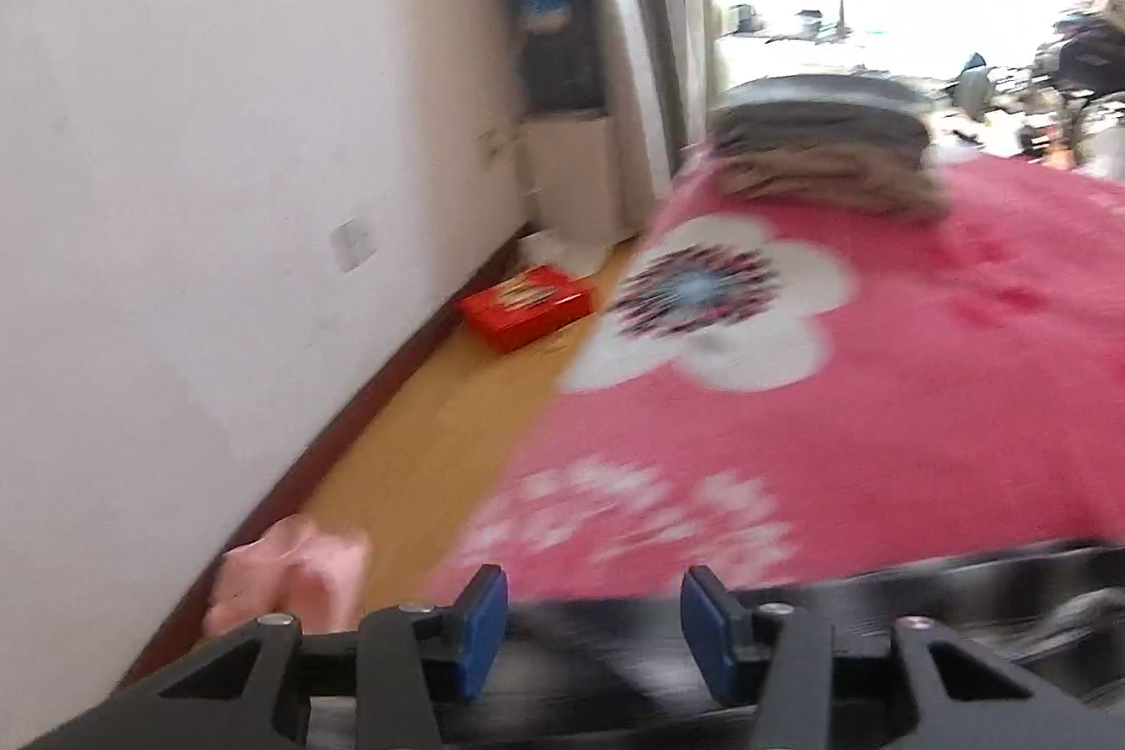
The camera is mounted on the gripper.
Operator: Which of the red box located at (537,300) or the pink flowered blanket located at (800,390) is the shorter distance from the camera?
Robot: the pink flowered blanket
Operator: length the red box located at (537,300) please
In mm, please. A rough figure will do. Spell it out.
Robot: two hundred sixty-six millimetres
